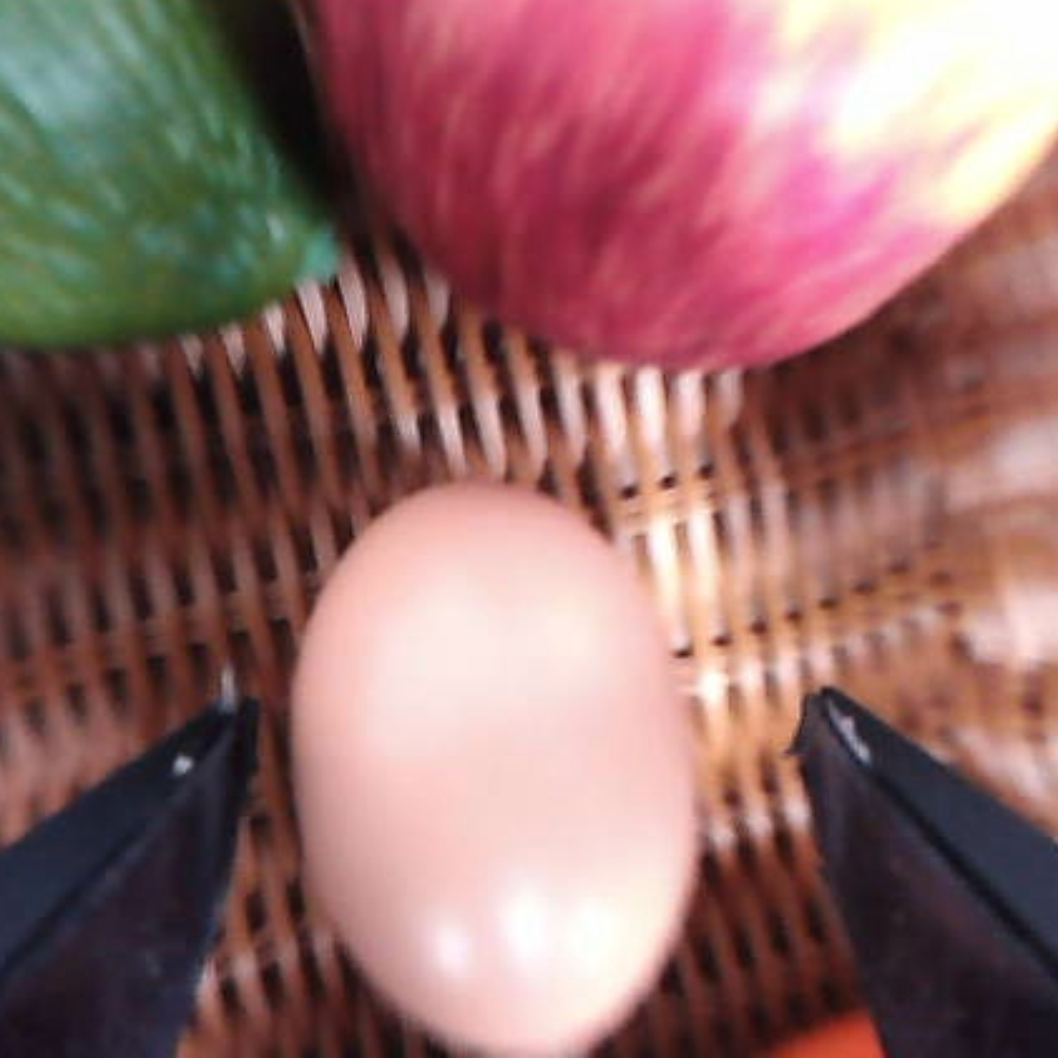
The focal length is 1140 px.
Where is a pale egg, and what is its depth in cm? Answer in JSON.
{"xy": [496, 770], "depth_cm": 11.0}
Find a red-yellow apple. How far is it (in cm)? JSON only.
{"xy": [709, 79], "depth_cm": 7.9}
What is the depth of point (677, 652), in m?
0.15
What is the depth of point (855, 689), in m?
0.16
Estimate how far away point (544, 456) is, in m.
0.15
